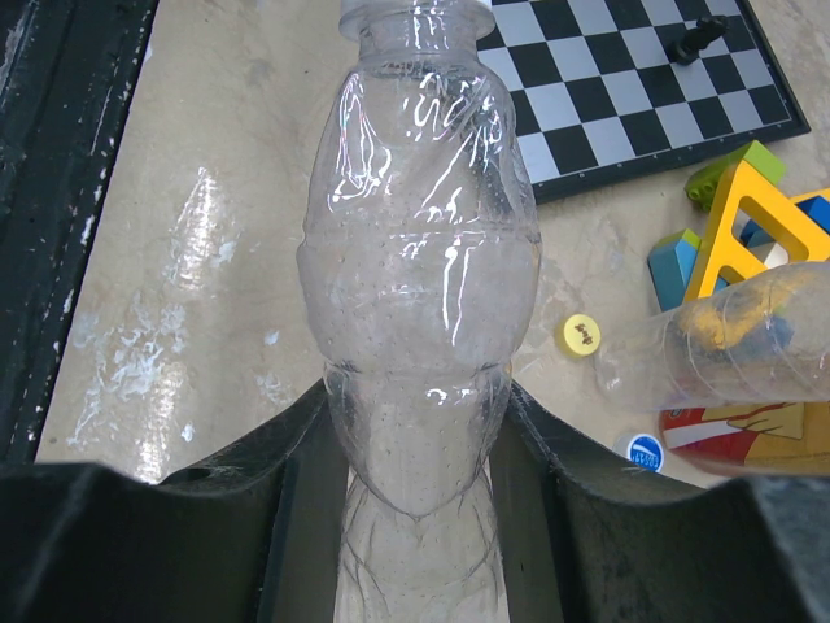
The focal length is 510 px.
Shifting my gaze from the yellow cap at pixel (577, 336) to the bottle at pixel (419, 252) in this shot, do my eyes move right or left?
Left.
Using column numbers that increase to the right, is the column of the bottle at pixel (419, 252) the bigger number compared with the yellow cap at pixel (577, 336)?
No.
